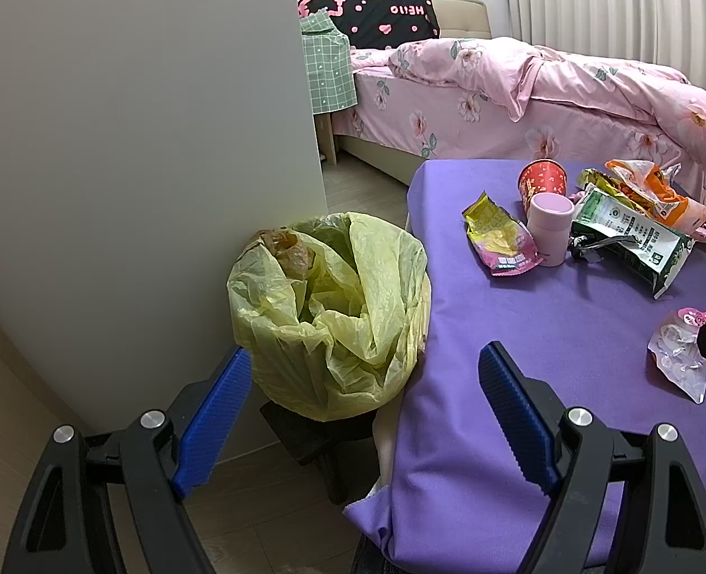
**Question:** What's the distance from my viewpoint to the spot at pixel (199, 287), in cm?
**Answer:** 42.6 centimetres.

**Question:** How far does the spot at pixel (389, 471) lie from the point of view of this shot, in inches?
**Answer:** It's roughly 9.6 inches from the lens.

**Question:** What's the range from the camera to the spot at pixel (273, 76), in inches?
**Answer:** Depth: 12.8 inches.

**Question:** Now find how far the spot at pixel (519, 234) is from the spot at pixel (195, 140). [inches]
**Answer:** I get 14.6 inches.

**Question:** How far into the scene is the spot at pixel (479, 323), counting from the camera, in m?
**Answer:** Estimated at 0.289 metres.

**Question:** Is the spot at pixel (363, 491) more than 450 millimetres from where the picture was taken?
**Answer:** yes

